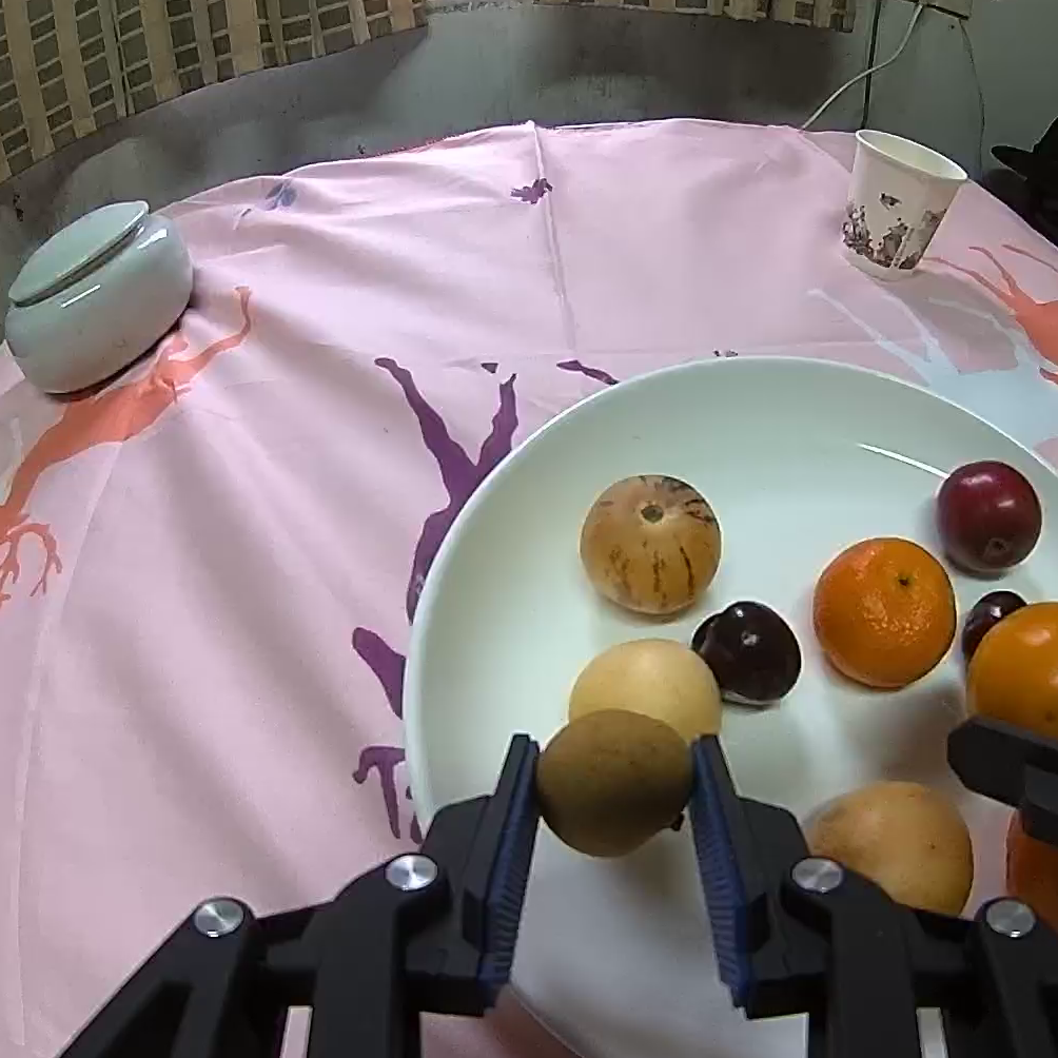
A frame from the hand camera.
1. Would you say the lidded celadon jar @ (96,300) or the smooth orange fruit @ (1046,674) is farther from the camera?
The lidded celadon jar.
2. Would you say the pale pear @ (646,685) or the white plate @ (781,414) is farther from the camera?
The white plate.
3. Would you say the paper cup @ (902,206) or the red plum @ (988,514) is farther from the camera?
The paper cup.
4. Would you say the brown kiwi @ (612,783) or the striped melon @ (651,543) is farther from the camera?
The striped melon.
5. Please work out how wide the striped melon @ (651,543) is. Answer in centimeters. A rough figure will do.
4 centimeters.
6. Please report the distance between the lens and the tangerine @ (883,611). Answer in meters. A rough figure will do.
0.17 meters.
